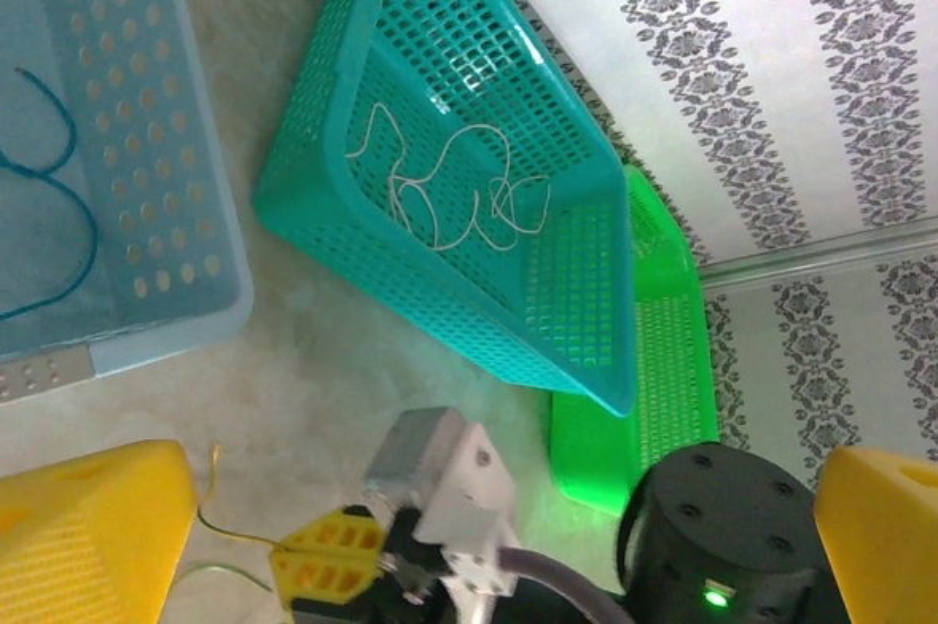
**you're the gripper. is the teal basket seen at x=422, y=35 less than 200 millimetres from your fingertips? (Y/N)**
N

